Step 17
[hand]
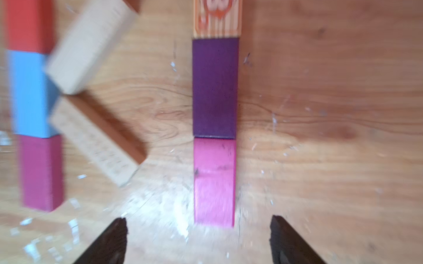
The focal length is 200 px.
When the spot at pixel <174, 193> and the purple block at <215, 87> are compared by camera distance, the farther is the spot at pixel <174, 193>.
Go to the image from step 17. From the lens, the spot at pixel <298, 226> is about 16 centimetres away.
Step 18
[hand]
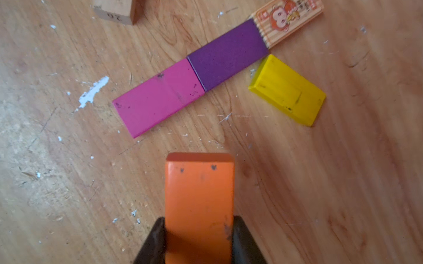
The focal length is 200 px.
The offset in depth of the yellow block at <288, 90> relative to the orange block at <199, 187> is 8 centimetres.
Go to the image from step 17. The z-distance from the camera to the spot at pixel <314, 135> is 14 centimetres.
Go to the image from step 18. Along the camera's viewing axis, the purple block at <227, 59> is 15 centimetres out.
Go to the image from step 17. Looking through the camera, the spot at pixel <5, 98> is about 16 centimetres away.
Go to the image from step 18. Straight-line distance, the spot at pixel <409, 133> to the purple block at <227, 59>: 21 centimetres.
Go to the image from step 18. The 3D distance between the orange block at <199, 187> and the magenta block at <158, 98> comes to 8 centimetres.
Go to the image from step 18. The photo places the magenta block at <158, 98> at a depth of 14 centimetres.
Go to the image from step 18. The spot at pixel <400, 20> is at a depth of 20 centimetres.
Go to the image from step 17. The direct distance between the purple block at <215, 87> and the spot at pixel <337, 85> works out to 8 centimetres.
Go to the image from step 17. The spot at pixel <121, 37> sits 14 centimetres from the camera.
